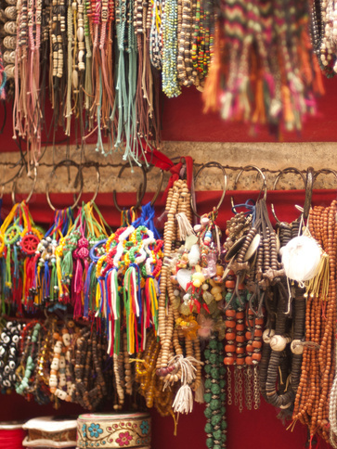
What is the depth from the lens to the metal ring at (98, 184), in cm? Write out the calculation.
Edge pixels: (89, 162), (94, 202)
Physical size across the view ≈ 16.4 cm
Size in pixels = sqrt((94 - 89)^2 + (202 - 162)^2) = 40 px
Focal length ≈ 820 px
Depth = focal length * physical size / size in pixels = 820 * 16.4 / 40 = 336.2 cm
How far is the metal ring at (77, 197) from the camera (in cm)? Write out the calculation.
Edge pixels: (65, 159), (65, 207)
Physical size across the view ≈ 19.5 cm
Size in pixels = 207 - 159 = 48 px
Depth = focal length * physical size / size in pixels = 820 * 19.5 / 48 = 333.1 cm
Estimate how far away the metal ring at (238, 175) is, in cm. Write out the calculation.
Edge pixels: (260, 168), (232, 207)
Physical size across the view ≈ 18.6 cm
Size in pixels = sqrt((260 - 232)^2 + (207 - 168)^2) = 48 px
Depth = focal length * physical size / size in pixels = 820 * 18.6 / 48 = 317.8 cm
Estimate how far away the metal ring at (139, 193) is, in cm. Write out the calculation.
Edge pixels: (123, 165), (123, 210)
Physical size across the view ≈ 17.8 cm
Size in pixels = 210 - 165 = 45 px
Depth = focal length * physical size / size in pixels = 820 * 17.8 / 45 = 324.4 cm
